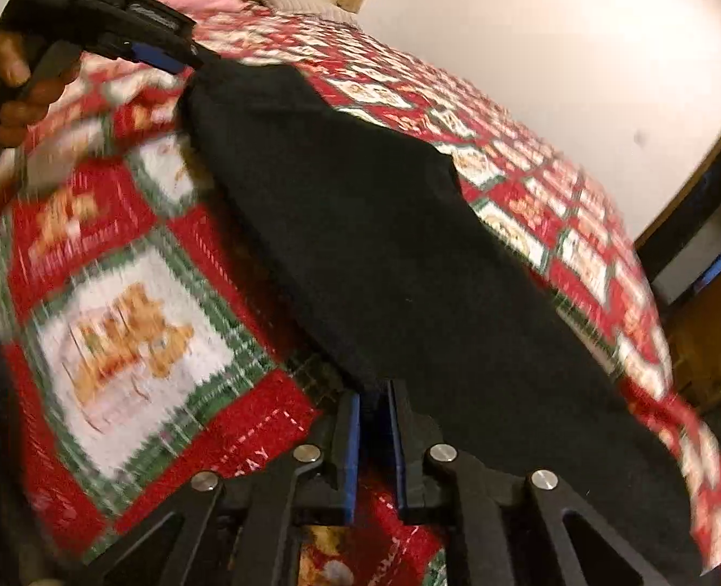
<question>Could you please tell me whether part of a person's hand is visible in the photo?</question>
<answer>Yes, part of a hand is visible at the left edge.</answer>
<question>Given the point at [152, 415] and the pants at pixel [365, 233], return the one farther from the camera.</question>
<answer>pants at pixel [365, 233]</answer>
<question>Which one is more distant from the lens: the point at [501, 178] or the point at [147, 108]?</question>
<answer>point at [501, 178]</answer>
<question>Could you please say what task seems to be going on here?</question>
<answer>Folding or arranging a dark garment</answer>
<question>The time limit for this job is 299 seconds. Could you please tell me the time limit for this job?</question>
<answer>The time limit for this job is 299 seconds.</answer>
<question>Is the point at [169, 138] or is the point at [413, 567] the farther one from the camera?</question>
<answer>point at [169, 138]</answer>
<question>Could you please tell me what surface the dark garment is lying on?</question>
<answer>A bed with a patterned, patchwork-style cover</answer>
